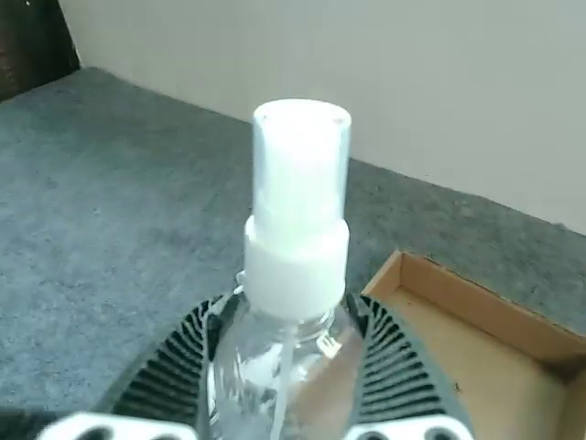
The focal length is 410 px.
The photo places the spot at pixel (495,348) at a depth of 31 centimetres.
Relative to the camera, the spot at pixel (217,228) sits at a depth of 40 centimetres.
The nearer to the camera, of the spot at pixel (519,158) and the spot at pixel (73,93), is the spot at pixel (519,158).
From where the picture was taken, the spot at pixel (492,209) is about 41 centimetres away.
